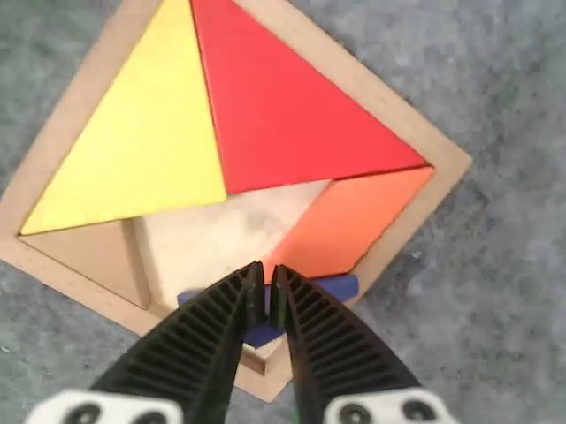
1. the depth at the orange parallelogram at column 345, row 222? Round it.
Looks like 14 centimeters.
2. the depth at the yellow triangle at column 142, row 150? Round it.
Looks like 13 centimeters.
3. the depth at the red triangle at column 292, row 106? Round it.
Looks like 13 centimeters.
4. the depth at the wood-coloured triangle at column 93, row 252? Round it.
Looks like 14 centimeters.
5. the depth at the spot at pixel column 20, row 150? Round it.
Looks like 13 centimeters.
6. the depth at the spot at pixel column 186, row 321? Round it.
Looks like 10 centimeters.
